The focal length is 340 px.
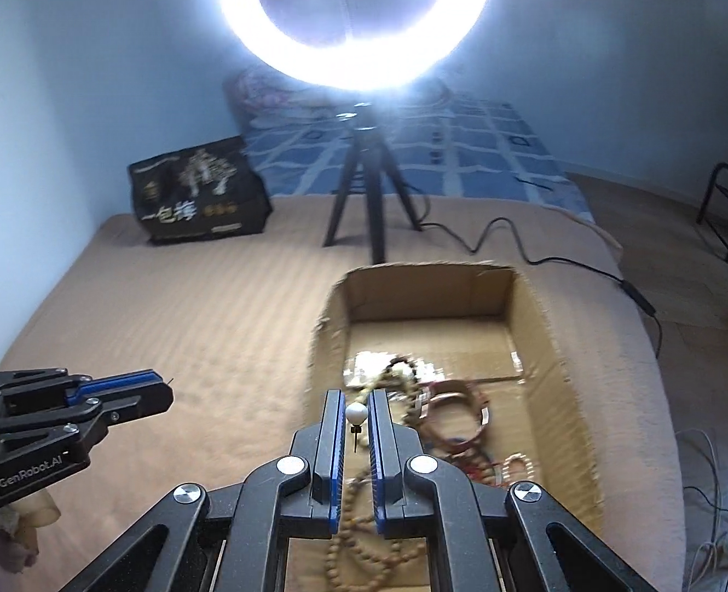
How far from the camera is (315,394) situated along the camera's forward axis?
22.2 cm

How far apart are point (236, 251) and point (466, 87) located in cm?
134.8

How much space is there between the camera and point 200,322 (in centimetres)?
36.3

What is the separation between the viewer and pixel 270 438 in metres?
0.253

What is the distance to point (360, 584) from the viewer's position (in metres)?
0.160

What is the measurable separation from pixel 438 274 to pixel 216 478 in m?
0.262

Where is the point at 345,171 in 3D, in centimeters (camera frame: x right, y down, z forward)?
(-2.1, -14.4, 37.0)

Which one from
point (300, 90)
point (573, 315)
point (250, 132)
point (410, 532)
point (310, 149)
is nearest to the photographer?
point (410, 532)

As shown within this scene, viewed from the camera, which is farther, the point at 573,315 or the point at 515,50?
the point at 515,50

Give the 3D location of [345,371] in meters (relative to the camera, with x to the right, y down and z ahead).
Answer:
(-0.016, 0.066, 0.288)

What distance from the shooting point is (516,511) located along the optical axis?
58mm

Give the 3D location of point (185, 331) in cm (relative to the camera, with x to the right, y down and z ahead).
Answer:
(-20.8, 4.0, 35.4)

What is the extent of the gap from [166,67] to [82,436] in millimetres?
1022

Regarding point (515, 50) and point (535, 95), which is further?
point (535, 95)

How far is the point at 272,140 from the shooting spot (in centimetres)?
92.3

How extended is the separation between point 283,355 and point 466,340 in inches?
6.91

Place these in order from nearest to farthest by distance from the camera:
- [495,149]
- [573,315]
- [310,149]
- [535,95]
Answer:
[573,315]
[495,149]
[310,149]
[535,95]

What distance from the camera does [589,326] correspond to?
30.7 centimetres

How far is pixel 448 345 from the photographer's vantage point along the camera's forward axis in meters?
0.300

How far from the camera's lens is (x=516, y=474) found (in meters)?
0.203

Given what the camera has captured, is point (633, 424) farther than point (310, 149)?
No

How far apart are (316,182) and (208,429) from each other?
0.516 meters

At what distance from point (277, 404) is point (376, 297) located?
0.440 ft
